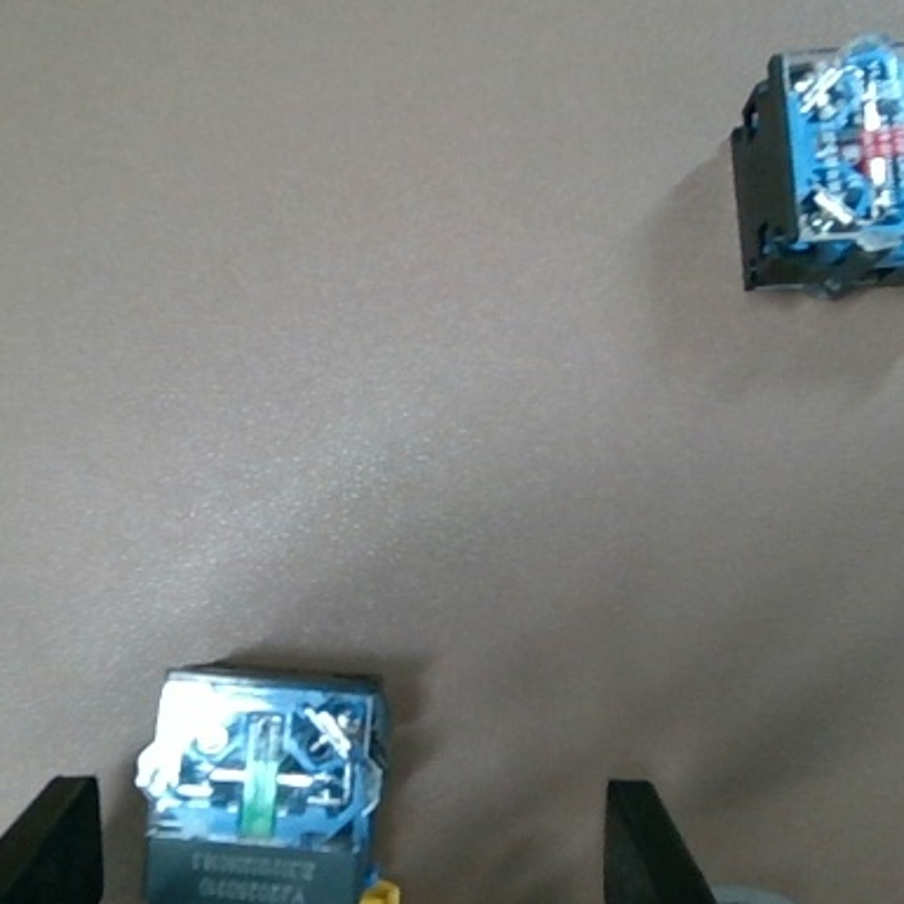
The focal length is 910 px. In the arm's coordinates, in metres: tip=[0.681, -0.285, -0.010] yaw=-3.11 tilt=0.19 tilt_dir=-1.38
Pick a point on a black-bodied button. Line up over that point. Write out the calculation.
Black-bodied button: pixel (266, 818)
Spot straight below the gripper: (353, 805)
Offset right in the image: about -0.010 m
Offset up in the image: about 0.007 m
Image right, in the arm's axes = (cos(yaw), sin(yaw)) = (cos(-3.11), sin(-3.11)) = (-1.000, -0.032)
Image up, in the arm's axes = (-sin(yaw), cos(yaw)) = (0.032, -1.000)
Move = offset right * image right + offset up * image up = -0.010 * (-1.000, -0.032) + 0.007 * (0.032, -1.000) = (0.010, -0.007) m
New position = tip + move = (0.681, -0.285) + (0.010, -0.007) = (0.691, -0.292) m
Length of the move = sqrt(0.010^2 + (-0.007)^2) = 0.012 m
Lined up to begin with (within 0.02 m)? 0.012 < 0.02, so yes
